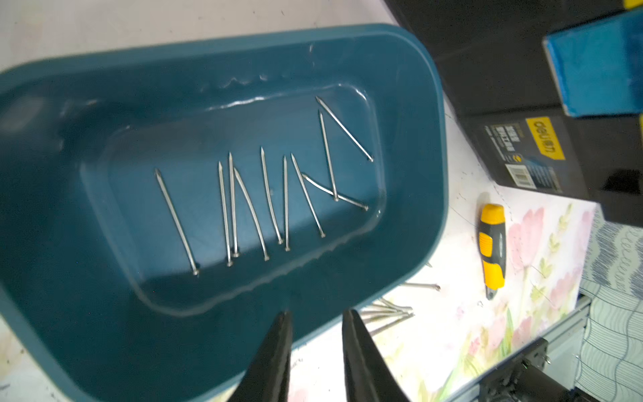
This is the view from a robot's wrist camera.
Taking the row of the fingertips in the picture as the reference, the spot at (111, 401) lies below it.
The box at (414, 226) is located 13.5 centimetres from the end effector's fingertips.
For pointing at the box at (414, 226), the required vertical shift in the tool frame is down.
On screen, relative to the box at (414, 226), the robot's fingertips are lower.
